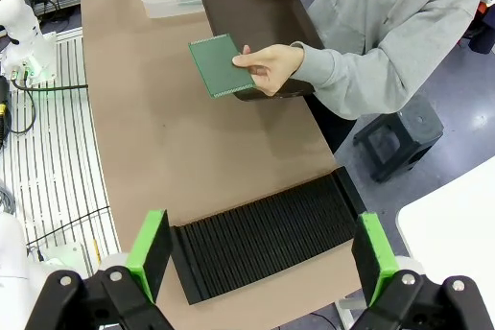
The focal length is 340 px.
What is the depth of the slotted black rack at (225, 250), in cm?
80.6
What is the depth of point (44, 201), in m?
0.849
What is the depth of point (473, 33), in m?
2.426
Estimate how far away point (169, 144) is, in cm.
86.5
